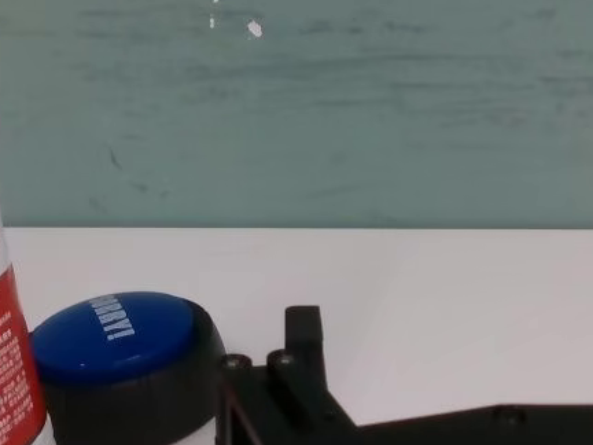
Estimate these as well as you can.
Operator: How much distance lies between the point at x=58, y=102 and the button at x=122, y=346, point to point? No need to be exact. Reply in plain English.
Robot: Somewhere around 11 inches.
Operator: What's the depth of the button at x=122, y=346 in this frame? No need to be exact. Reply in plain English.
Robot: The camera is 12 inches from the button at x=122, y=346.
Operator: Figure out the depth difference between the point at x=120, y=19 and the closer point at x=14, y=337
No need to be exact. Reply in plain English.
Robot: The point at x=120, y=19 is 10 inches farther back.
